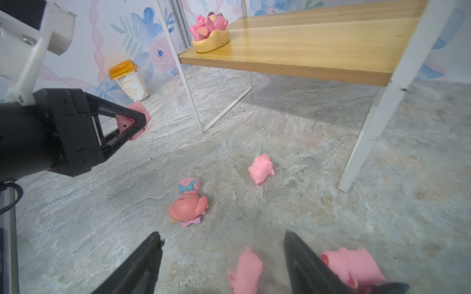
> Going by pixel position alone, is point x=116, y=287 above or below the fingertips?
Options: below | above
below
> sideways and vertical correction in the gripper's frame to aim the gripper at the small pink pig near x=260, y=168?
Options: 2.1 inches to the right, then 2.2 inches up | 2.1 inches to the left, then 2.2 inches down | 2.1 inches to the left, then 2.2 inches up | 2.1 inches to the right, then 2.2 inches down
2.1 inches to the right, then 2.2 inches down
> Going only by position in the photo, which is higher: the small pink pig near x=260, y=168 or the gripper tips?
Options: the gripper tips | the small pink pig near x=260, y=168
the small pink pig near x=260, y=168
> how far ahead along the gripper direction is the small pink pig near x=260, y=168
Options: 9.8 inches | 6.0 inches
6.0 inches
